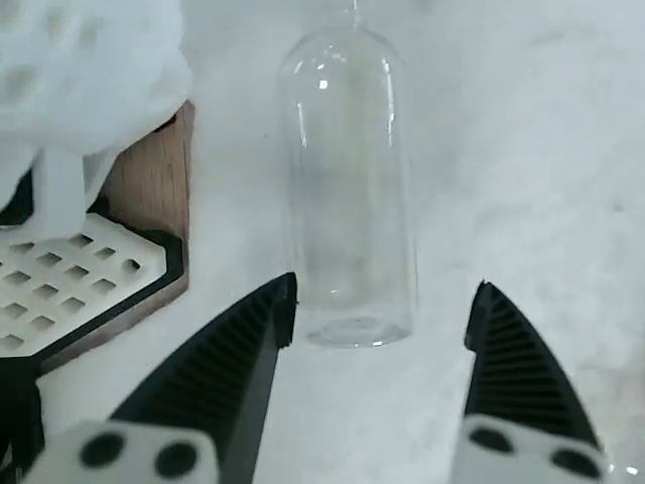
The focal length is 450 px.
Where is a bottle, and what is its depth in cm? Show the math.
Position in the image: (350, 239)
Endpoints: (335, 22), (358, 346)
Size in the image = sqrt((358 - 335)^2 + (346 - 22)^2) = 325 px
True size ≈ 12.2 cm
Distance from the camera = focal length * true size / size in the image = 450 * 12.2 / 325 = 16.9 cm
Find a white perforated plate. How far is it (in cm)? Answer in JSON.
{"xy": [56, 282], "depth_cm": 15.4}
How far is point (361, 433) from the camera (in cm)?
17.8
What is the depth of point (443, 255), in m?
0.18
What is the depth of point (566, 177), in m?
0.18
